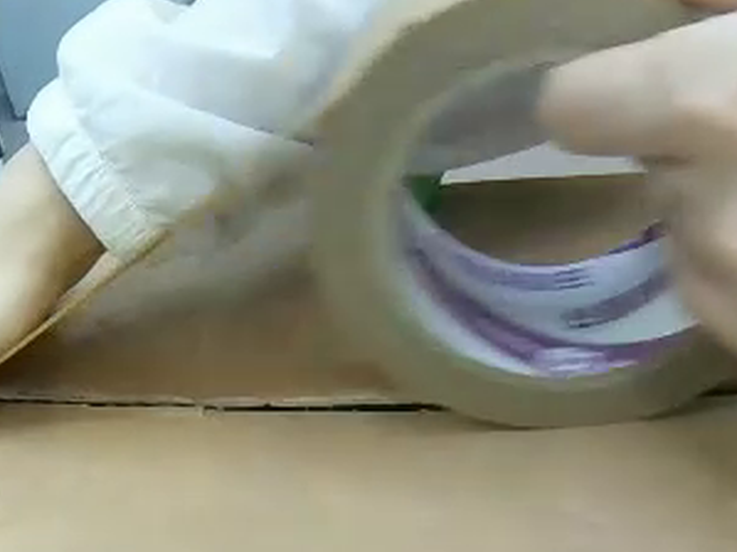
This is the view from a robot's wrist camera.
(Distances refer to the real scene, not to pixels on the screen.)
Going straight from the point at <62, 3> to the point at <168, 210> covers 413cm.
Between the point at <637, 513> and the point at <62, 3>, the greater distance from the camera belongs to the point at <62, 3>.
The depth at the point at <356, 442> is 21cm.
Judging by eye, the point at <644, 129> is 16cm from the camera.
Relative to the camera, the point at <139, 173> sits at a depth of 24cm.
